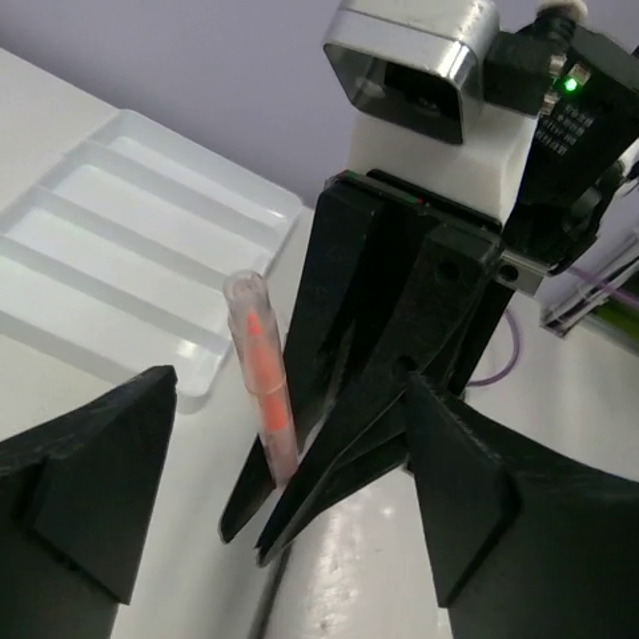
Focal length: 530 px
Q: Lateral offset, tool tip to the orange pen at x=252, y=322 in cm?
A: 0.5 centimeters left
